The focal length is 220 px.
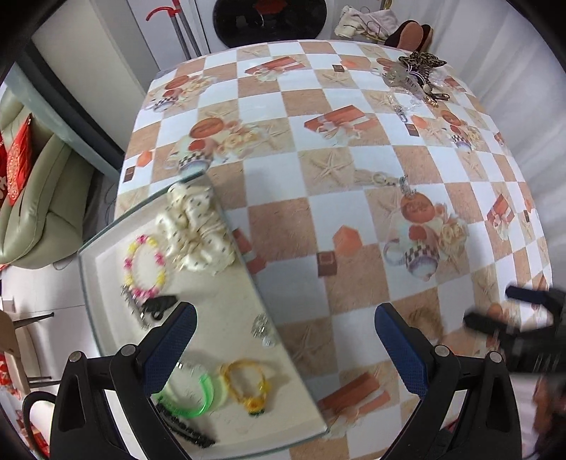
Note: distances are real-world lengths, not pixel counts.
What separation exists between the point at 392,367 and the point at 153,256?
11.64 inches

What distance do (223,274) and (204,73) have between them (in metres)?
0.38

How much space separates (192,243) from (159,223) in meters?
0.04

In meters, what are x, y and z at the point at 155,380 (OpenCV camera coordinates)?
(-0.050, 0.053, 0.061)

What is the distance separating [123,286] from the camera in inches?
8.14

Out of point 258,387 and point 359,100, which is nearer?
point 258,387

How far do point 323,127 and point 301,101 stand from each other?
0.06 meters

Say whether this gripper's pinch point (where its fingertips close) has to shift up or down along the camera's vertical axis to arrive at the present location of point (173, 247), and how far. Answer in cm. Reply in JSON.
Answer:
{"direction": "up", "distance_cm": 3.0}

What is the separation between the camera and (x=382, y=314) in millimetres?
97

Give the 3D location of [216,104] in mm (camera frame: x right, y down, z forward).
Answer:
(-108, -215, 281)

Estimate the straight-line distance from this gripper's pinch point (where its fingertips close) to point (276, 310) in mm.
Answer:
86

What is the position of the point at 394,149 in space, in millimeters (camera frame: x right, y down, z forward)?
(149, -127, 253)

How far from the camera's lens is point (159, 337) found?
0.238ft

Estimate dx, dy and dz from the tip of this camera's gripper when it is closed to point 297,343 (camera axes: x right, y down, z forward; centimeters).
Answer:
(1.2, 6.6, 7.0)

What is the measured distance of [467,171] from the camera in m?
0.25

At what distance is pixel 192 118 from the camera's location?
27.5 cm

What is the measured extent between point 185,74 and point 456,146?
51.9 cm

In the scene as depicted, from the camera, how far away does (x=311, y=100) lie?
0.28m

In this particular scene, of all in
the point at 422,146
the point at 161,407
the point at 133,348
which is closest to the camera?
the point at 133,348

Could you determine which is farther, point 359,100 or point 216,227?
point 359,100

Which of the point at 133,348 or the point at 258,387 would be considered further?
the point at 258,387

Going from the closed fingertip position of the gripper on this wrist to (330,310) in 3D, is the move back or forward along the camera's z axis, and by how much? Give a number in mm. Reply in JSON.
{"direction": "forward", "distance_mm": 77}

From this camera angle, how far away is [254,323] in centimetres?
20.2

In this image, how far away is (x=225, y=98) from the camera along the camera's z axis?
0.931 feet

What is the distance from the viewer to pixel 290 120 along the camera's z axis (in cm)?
26.7

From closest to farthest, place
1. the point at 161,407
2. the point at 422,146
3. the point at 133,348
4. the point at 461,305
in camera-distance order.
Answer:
the point at 133,348 < the point at 161,407 < the point at 461,305 < the point at 422,146

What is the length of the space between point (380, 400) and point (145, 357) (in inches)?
9.29
